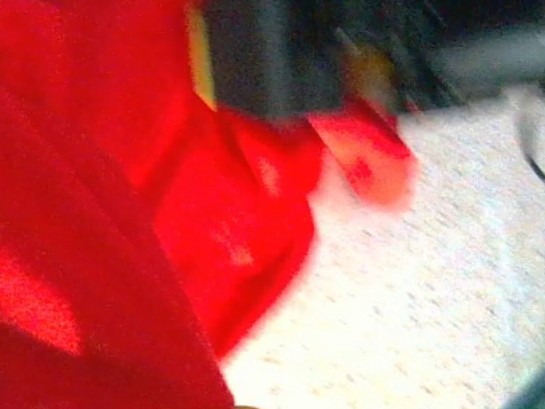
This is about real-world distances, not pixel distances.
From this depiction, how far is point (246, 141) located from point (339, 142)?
0.133 ft

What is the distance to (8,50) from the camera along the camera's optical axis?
18.8cm

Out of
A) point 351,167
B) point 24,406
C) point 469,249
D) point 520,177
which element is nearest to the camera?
point 24,406

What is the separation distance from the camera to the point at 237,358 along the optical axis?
234 mm

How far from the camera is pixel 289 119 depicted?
17.6cm

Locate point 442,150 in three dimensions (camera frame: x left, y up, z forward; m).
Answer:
(-0.108, 0.034, 0.347)

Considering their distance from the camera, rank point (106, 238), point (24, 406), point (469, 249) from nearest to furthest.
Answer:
point (24, 406) < point (106, 238) < point (469, 249)

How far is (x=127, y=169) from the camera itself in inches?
8.22

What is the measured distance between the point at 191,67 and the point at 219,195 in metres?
0.06

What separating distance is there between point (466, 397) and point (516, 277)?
0.10 m

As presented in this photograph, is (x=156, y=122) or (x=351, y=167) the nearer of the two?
(x=156, y=122)

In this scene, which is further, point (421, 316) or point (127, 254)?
point (421, 316)

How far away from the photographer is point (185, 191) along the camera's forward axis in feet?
0.72

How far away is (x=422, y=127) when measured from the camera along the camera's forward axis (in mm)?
340

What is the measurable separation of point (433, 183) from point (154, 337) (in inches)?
8.86

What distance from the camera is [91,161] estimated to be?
0.645 ft

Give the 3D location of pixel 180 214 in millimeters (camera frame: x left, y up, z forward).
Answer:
(39, -4, 218)

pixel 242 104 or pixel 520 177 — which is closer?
pixel 242 104

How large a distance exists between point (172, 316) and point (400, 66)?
11.0cm

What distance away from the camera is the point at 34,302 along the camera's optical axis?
16.1 centimetres

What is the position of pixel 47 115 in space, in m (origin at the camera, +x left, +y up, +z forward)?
(0.085, 0.034, 0.192)

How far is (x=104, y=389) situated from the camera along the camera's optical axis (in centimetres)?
16.0

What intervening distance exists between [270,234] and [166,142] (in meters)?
0.06
